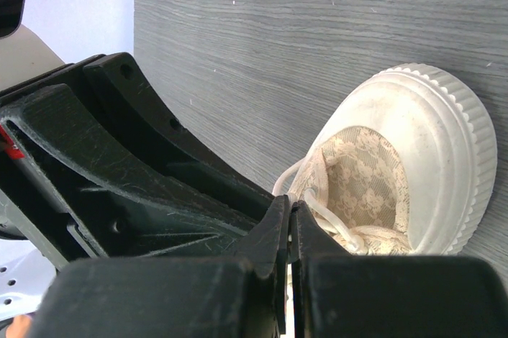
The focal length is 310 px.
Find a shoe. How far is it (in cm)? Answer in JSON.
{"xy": [393, 183], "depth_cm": 15.7}
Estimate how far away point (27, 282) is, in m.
0.324
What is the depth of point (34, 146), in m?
0.108
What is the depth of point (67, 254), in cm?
13.2
